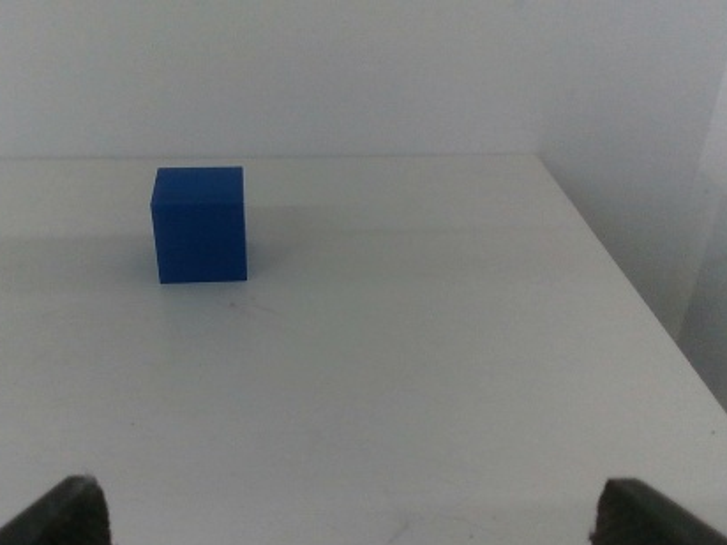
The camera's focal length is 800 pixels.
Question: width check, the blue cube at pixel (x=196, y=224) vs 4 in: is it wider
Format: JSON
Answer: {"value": false}

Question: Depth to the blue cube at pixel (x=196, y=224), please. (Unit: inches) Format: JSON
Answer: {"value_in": 17.7}

